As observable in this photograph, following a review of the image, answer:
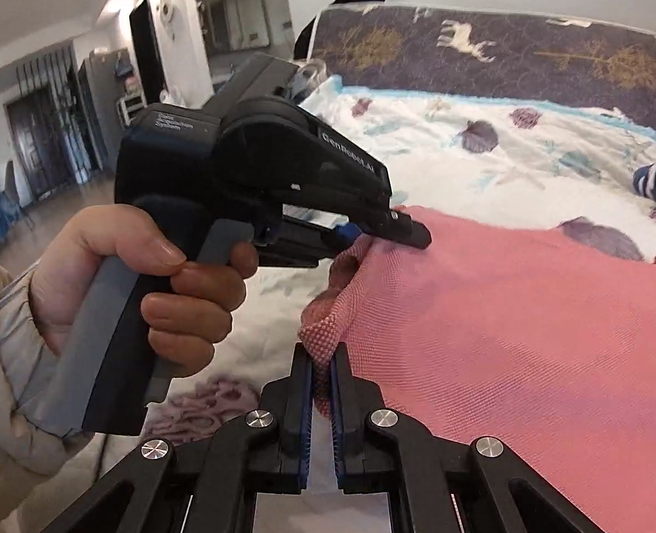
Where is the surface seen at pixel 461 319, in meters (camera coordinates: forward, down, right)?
(0.198, 0.033, 0.083)

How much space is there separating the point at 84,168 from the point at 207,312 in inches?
190.45

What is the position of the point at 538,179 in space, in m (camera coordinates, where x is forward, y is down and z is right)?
(0.399, -0.122, 0.296)

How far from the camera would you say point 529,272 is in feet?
0.75

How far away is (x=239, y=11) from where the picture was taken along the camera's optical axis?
9.212 ft

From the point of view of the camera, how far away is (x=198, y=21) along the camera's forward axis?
2132 millimetres

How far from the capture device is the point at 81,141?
3408 millimetres

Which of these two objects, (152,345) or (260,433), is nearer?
(260,433)

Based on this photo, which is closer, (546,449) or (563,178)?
(546,449)

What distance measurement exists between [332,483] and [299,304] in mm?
147

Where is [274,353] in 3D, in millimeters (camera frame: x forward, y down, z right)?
(215, 57, -35)

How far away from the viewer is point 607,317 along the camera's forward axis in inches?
6.87

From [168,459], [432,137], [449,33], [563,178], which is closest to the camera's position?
[168,459]

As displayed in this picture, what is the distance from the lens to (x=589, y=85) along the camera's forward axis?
2.119ft

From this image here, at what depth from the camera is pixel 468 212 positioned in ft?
1.13

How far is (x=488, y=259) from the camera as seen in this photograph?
9.77 inches

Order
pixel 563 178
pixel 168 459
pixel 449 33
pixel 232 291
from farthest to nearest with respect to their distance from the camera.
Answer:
pixel 449 33 → pixel 563 178 → pixel 232 291 → pixel 168 459

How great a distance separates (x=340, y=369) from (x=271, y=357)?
0.11 m

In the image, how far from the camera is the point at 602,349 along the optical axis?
15.6cm

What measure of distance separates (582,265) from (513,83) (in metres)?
0.85

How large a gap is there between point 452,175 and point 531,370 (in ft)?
1.16

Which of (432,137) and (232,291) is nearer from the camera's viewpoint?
(232,291)

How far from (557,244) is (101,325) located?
325 millimetres
